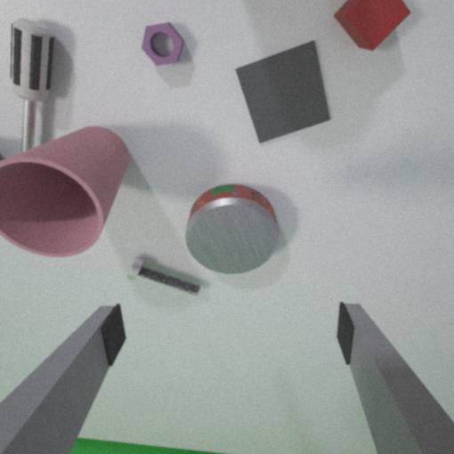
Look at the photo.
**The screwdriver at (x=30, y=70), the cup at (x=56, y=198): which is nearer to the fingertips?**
The cup.

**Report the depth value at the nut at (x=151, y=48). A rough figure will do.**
23 centimeters.

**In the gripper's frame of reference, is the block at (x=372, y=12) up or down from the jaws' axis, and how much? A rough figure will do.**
Up by 14 centimeters.

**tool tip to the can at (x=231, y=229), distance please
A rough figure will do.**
15 centimeters.

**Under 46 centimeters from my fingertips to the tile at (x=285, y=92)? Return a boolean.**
True

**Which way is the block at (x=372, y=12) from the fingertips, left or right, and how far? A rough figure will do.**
Right by 9 centimeters.

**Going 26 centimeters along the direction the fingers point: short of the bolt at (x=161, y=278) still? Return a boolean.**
False

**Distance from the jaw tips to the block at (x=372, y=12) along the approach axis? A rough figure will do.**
13 centimeters.

